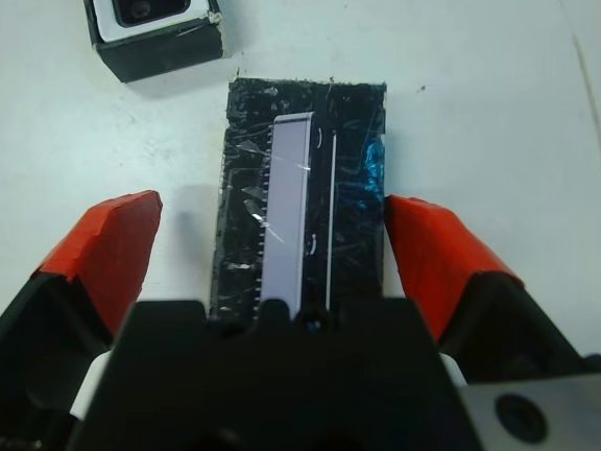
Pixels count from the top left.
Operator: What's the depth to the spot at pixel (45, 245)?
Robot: ~12.6 centimeters
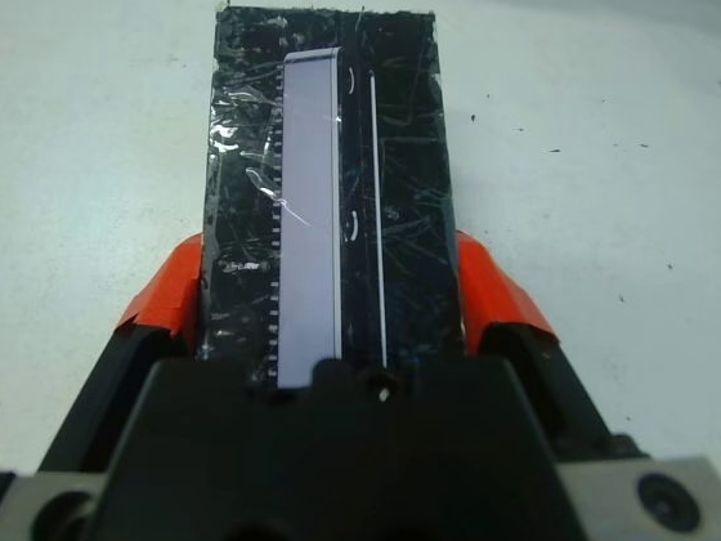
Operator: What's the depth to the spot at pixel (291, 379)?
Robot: ~8.9 centimeters
